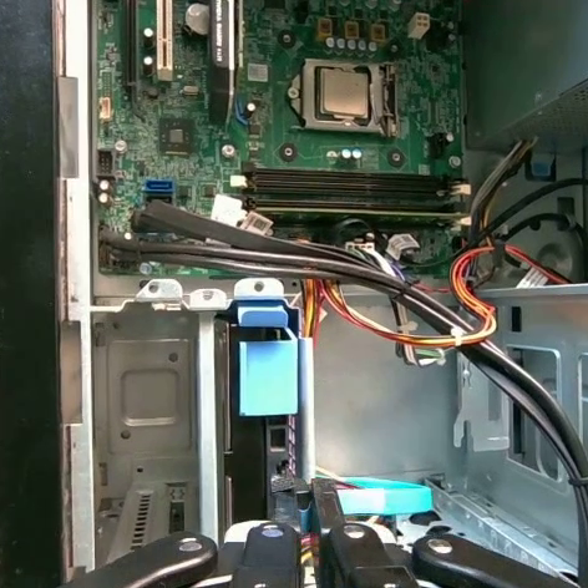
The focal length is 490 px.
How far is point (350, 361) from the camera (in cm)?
34.5
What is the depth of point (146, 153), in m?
0.302
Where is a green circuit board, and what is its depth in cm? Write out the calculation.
Location: (283, 34)
Opposite edges: (95, 115), (461, 115)
Span in the image = 461 − 95 = 366 px
Actual span ≈ 24.6 cm
Distance from the camera = focal length × actual span / span in the image = 490 × 24.6 / 366 = 32.9 cm
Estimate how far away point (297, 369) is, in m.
0.175
